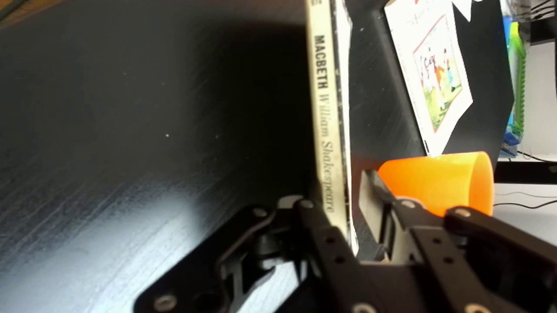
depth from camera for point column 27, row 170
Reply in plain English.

Relative to the camera, point column 27, row 170 sits at a depth of 4.9 inches.

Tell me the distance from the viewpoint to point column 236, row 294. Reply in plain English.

The distance between the lens and point column 236, row 294 is 4.0 inches.

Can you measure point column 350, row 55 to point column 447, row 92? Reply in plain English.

The distance from point column 350, row 55 to point column 447, row 92 is 8.0 inches.

